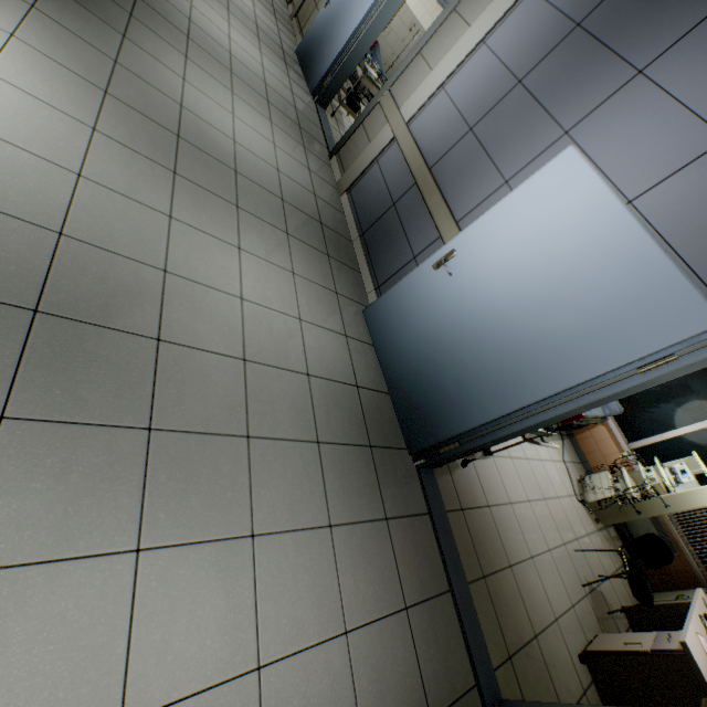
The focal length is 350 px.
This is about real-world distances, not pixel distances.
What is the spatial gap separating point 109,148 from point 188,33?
2739 mm

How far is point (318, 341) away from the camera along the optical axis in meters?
2.82

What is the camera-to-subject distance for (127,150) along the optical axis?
2.41 meters

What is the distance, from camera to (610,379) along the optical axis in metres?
2.07

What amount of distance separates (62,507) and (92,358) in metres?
0.64

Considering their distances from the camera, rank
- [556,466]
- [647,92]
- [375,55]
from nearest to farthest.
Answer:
[647,92] → [556,466] → [375,55]

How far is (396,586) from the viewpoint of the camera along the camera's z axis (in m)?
2.17

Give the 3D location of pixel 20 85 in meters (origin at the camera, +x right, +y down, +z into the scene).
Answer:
(-1.95, -1.57, 2.07)

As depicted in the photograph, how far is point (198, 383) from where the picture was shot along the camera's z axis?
1920 mm

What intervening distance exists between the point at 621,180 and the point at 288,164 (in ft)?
10.5

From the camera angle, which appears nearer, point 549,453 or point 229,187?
point 229,187

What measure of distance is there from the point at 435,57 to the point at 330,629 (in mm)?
5217

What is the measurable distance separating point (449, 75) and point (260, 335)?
3422 millimetres

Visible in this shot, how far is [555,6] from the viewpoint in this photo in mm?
2953

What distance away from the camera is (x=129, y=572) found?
1341mm

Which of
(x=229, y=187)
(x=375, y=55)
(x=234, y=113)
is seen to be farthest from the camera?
(x=375, y=55)

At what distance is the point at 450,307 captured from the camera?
9.18 ft

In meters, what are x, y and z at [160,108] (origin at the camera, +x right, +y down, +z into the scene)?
(-1.58, -2.00, 2.90)

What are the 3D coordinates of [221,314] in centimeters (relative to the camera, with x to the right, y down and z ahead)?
(-85, -25, 227)

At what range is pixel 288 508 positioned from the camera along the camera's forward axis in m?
1.93

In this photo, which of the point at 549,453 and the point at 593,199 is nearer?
the point at 593,199

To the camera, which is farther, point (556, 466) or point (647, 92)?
point (556, 466)

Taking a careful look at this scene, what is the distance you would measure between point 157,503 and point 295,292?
1861 millimetres
